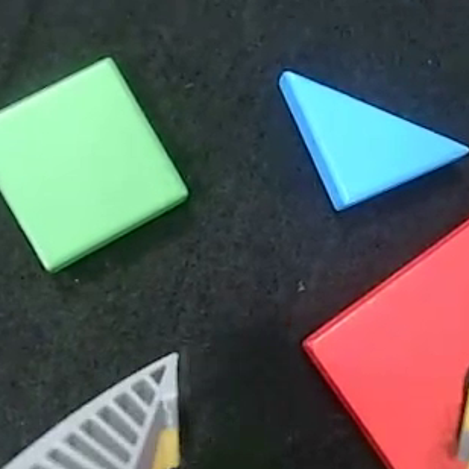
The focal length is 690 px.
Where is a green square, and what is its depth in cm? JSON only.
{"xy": [76, 158], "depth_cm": 14.9}
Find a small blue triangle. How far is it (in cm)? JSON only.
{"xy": [369, 151], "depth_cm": 15.9}
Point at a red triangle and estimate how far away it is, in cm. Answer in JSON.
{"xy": [396, 354], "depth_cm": 15.4}
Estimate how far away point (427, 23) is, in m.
0.173
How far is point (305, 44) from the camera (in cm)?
16.8
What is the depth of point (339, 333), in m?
0.153
